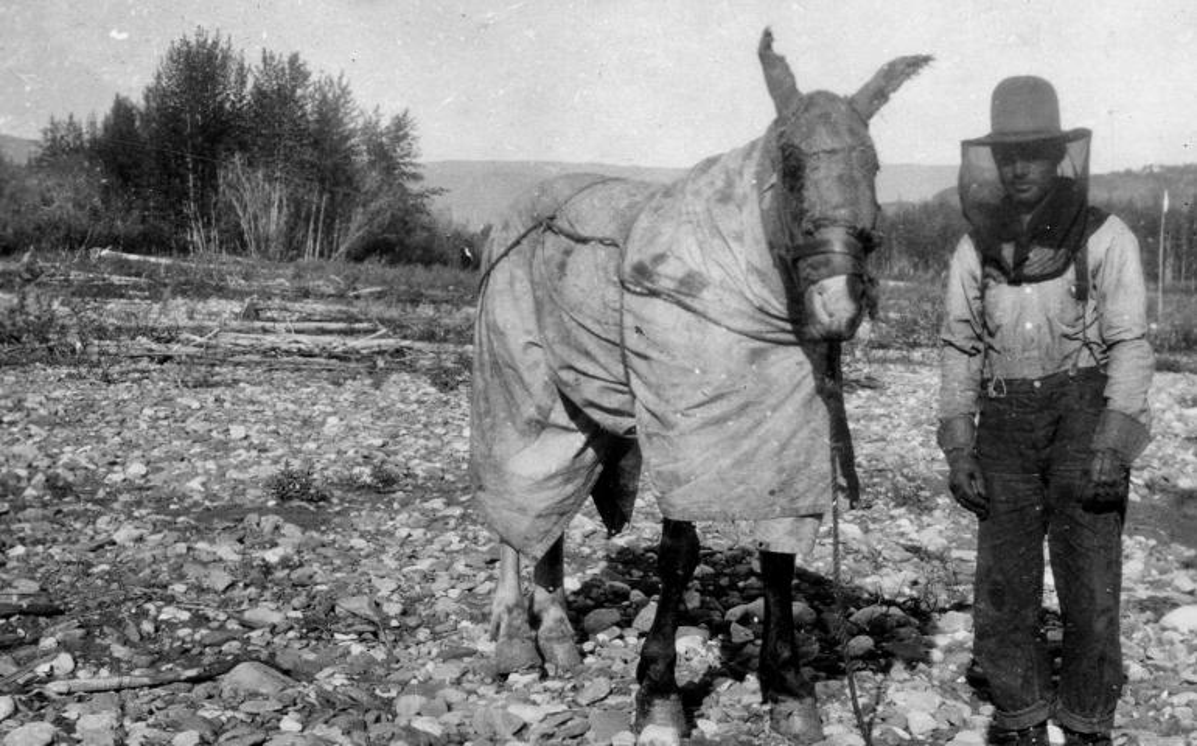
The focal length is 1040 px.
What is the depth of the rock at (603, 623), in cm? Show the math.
Opposite edges: (582, 628), (620, 611)
Real size ≈ 21.5 cm
Apparent size = √((620 - 582)² + (628 - 611)²) = 42 px
Depth = focal length · real size / apparent size = 1040 · 21.5 / 42 = 532.4 cm
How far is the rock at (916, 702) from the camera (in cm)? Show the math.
Opposite edges: (885, 700), (940, 704)
Real size ≈ 23.1 cm
Apparent size = √((940 - 885)² + (704 - 700)²) = 55 px
Depth = focal length · real size / apparent size = 1040 · 23.1 / 55 = 436.8 cm
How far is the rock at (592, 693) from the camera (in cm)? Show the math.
Opposite edges: (576, 701), (612, 681)
Real size ≈ 17.7 cm
Apparent size = √((612 - 576)² + (701 - 681)²) = 41 px
Depth = focal length · real size / apparent size = 1040 · 17.7 / 41 = 449.0 cm
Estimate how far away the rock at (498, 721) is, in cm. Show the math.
Opposite edges: (472, 724), (524, 724)
Real size ≈ 20.8 cm
Apparent size = 524 - 472 = 52 px
Depth = focal length · real size / apparent size = 1040 · 20.8 / 52 = 416.0 cm
